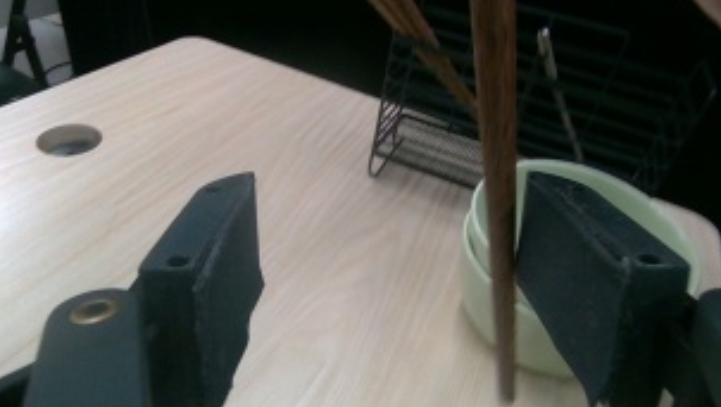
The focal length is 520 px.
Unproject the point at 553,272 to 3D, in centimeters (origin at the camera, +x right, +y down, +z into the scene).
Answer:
(3.3, 1.2, 9.1)

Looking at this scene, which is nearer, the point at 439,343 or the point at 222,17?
the point at 439,343

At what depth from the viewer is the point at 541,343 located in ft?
0.913

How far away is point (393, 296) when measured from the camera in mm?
344

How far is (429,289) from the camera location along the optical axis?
0.354m

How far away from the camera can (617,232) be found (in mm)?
79

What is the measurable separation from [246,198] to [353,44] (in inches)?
45.63

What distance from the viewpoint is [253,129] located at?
18.68 inches

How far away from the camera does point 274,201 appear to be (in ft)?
1.314

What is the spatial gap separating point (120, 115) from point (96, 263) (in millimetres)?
186

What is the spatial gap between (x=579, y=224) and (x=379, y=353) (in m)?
0.240

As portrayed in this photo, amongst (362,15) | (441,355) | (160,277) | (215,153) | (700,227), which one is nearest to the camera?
(160,277)

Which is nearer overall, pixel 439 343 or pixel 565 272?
pixel 565 272

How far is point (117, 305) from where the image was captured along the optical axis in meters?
0.065

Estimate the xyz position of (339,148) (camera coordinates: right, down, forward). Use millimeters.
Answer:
(-20, -51, 474)

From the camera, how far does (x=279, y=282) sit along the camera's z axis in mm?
337

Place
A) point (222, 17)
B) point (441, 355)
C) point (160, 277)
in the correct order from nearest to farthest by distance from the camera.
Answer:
1. point (160, 277)
2. point (441, 355)
3. point (222, 17)

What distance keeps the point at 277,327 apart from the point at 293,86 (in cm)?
31.8

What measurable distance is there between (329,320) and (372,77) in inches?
37.99

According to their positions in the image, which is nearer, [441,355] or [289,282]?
[441,355]

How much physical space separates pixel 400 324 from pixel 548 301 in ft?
0.789

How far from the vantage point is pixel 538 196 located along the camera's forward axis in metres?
0.097

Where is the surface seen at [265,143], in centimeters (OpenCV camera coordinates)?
(-8.6, -5.4, 45.9)
